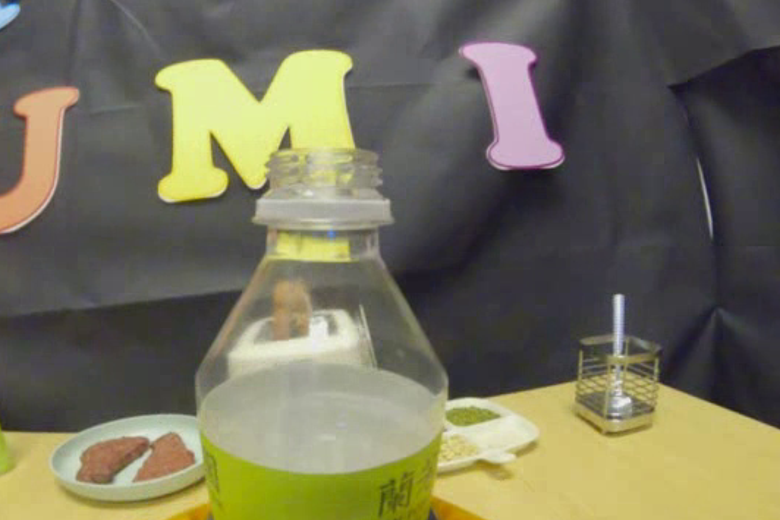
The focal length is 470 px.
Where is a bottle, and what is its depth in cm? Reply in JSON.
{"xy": [321, 383], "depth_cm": 9.5}
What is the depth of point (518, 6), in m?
0.645
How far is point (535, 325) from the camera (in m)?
0.708
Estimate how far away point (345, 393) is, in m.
0.095
